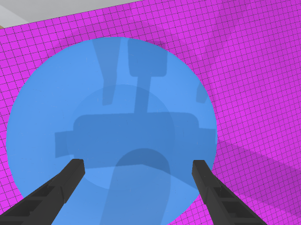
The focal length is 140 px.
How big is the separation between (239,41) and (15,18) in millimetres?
799

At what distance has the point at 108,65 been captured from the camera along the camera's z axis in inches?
6.45

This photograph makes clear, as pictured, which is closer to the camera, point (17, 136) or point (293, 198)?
point (17, 136)

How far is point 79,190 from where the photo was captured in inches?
6.55

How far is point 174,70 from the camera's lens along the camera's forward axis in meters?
0.170

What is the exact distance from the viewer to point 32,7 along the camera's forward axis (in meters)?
0.525

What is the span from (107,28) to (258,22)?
219mm

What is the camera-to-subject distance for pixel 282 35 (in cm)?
21.1

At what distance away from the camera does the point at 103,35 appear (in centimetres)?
17.3

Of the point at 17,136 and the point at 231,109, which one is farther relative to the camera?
the point at 231,109

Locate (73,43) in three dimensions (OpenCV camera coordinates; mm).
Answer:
(-94, -85, 169)

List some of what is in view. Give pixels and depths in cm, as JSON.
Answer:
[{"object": "plate", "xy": [114, 130], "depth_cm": 17.5}]

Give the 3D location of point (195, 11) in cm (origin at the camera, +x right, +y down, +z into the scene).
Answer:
(6.2, -14.0, 19.0)

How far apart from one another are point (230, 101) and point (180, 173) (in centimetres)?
12.7

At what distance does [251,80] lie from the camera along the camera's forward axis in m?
0.206

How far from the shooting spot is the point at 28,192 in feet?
0.484

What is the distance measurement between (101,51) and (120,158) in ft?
0.432

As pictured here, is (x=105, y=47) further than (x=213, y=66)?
No
